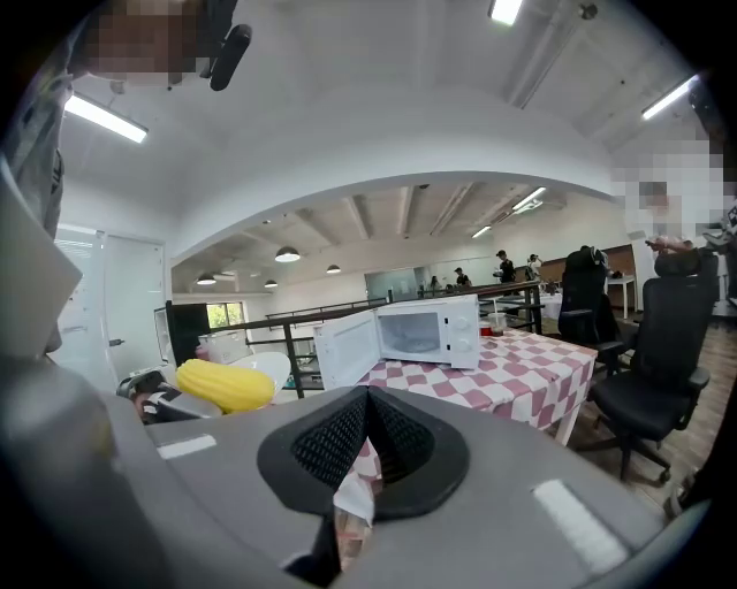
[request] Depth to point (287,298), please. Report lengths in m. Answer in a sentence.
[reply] In camera coordinates, point (287,298) has a depth of 5.00 m.
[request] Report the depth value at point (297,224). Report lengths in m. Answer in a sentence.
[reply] Seen from the camera, point (297,224) lies at a depth of 3.80 m.
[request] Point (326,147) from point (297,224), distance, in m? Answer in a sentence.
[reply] Point (326,147) and point (297,224) sit about 2.70 m from each other.
